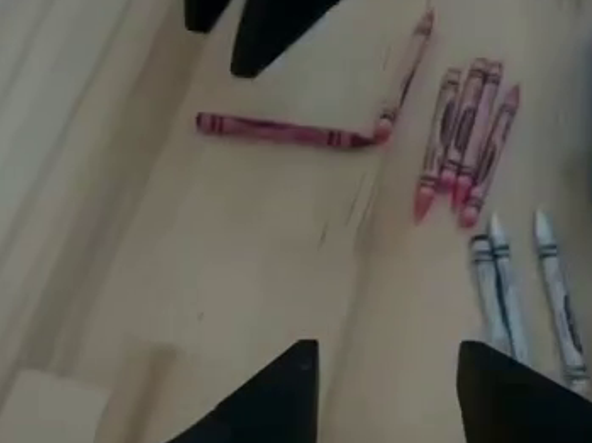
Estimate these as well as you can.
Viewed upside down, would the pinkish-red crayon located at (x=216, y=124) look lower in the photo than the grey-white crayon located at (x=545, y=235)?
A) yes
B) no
A
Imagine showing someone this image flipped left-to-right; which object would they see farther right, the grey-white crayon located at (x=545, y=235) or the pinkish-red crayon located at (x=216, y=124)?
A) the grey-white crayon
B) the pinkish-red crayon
B
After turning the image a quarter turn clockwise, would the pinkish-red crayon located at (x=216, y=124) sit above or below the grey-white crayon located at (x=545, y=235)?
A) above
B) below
A
